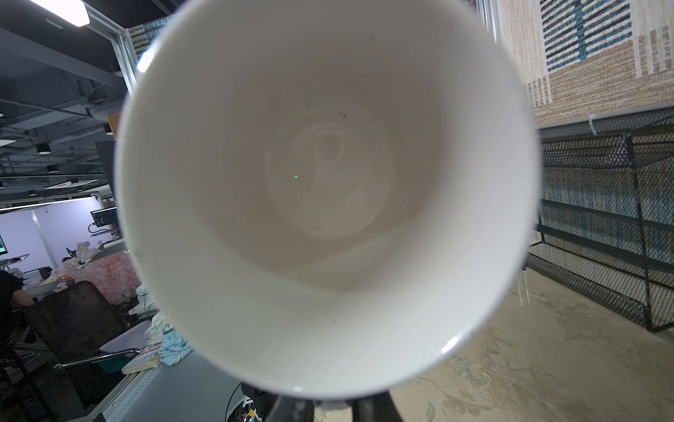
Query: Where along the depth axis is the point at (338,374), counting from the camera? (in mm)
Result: Looks like 61 mm.
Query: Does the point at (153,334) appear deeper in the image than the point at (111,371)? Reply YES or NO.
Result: NO.
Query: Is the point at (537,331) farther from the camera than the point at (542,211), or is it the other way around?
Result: The point at (542,211).
